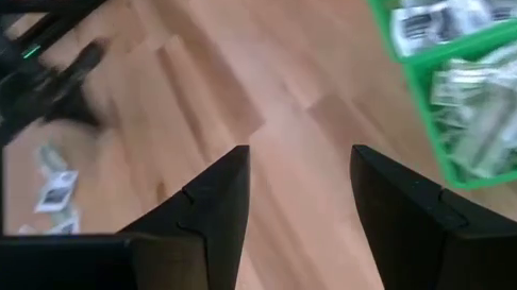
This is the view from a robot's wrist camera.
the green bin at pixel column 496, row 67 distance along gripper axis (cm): 16.5
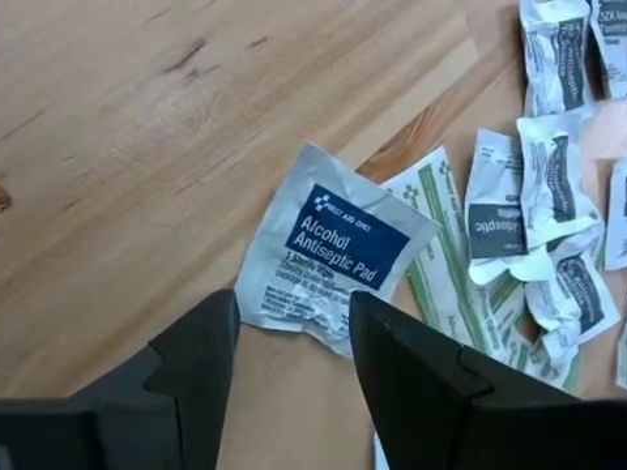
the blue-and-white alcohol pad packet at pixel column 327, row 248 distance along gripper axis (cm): 1.4
